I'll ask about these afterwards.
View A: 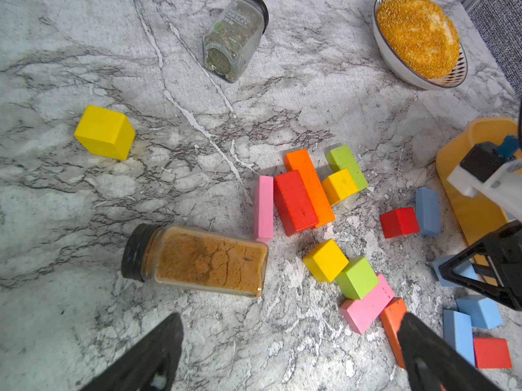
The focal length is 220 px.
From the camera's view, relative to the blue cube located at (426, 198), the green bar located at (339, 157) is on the left.
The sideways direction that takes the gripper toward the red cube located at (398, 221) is right.
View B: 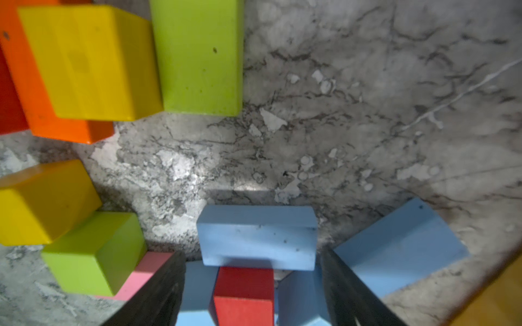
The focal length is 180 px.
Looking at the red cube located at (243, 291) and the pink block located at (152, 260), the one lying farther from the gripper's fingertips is the pink block.
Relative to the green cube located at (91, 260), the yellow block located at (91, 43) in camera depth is closer.
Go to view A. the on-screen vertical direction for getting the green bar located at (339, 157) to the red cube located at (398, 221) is down
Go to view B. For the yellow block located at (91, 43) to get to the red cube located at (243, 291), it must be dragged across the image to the right.
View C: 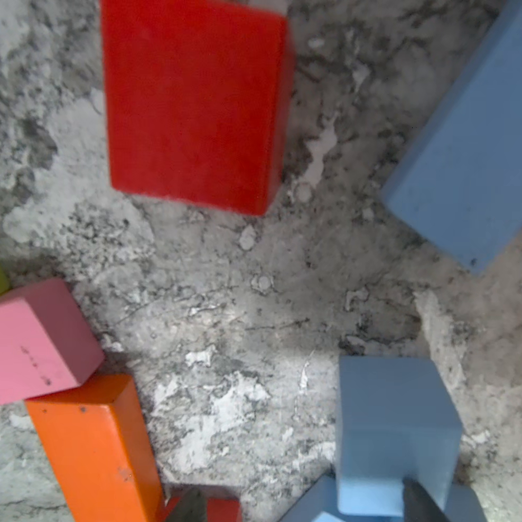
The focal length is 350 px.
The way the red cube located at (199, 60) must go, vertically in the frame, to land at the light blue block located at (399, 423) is down.
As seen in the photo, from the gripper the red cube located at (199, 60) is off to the left.
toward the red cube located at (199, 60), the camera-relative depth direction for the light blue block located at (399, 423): closer
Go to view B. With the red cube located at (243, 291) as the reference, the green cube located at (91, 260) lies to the left in the picture.
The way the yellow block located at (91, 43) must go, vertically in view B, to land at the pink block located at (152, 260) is down.
